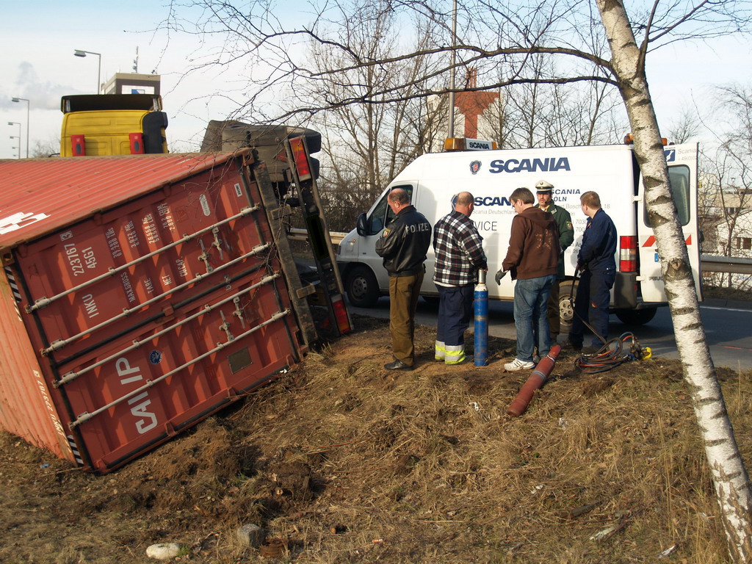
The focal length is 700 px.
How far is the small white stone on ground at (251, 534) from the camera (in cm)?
442.2
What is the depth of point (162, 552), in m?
4.434
